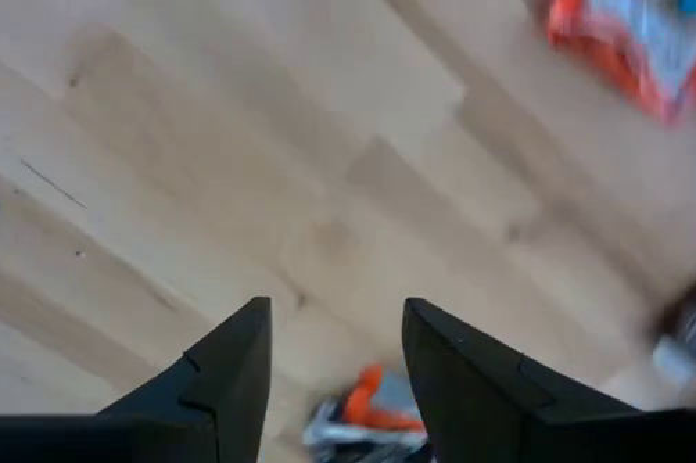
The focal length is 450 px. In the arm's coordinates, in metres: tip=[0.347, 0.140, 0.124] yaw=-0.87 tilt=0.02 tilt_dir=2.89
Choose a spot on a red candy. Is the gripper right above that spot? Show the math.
Red candy: pixel (363, 417)
Where the gripper would land: (332, 191)
Error right in the image ≈ 0.020 m
Error up in the image ≈ -0.127 m
Image right, in the arm's axes = (cos(yaw), sin(yaw)) = (cos(-0.87), sin(-0.87)) = (0.645, -0.764)
Image up, in the arm's axes = (-sin(yaw), cos(yaw)) = (0.764, 0.645)
Move = error right · image right + error up · image up = 0.020 · (0.645, -0.764) + (-0.127) · (0.764, 0.645) = (-0.084, -0.097) m
New position = tip + move = (0.347, 0.140) + (-0.084, -0.097) = (0.263, 0.043) m
Length of the move = √((-0.084)² + (-0.097)²) = 0.128 m
Lined up (within 0.02 m)? 0.128 ≥ 0.02, so no
